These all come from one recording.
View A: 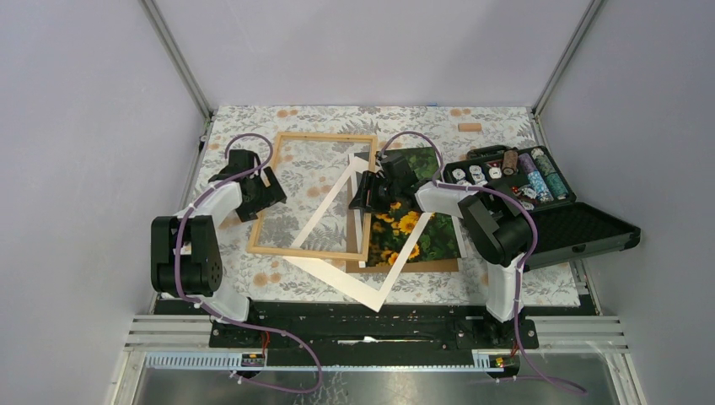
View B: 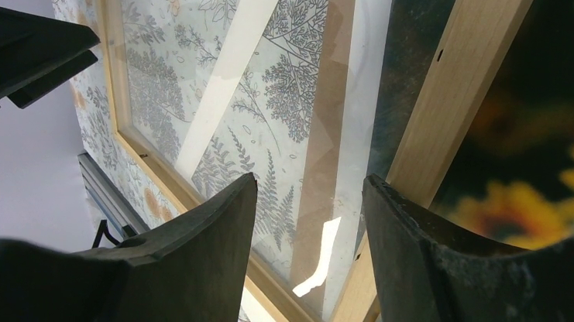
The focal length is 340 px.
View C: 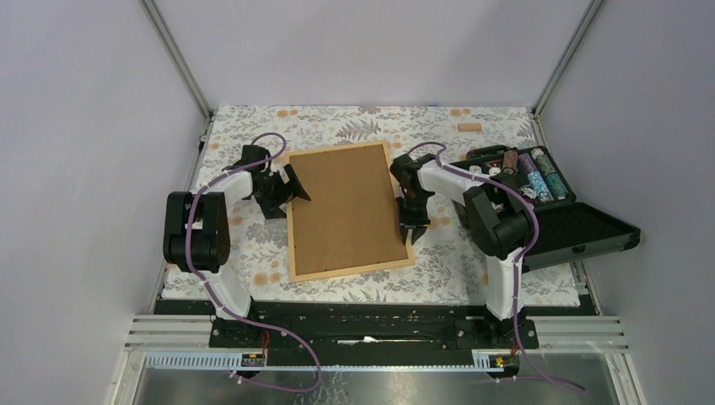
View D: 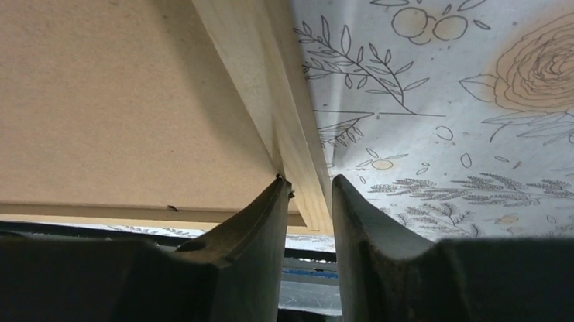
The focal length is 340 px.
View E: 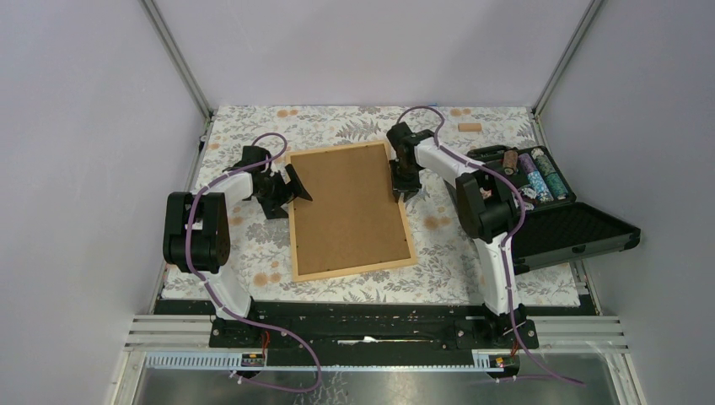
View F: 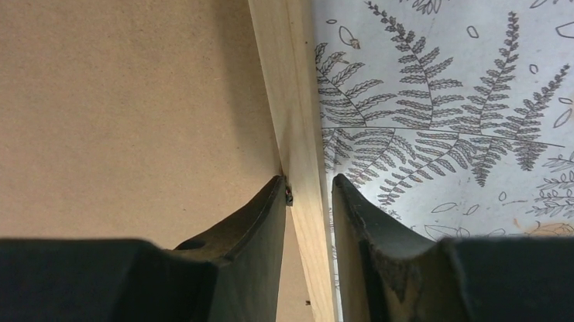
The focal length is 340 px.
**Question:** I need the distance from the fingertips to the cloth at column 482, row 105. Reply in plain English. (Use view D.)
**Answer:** Close to 7.6 cm.

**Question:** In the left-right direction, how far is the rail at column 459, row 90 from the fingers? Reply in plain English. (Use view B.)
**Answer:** Looks like 5.1 cm right.

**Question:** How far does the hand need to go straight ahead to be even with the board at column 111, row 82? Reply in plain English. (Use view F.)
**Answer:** 2.0 cm or so.

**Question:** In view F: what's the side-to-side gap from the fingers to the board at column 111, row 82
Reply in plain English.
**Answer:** Close to 7.7 cm left.

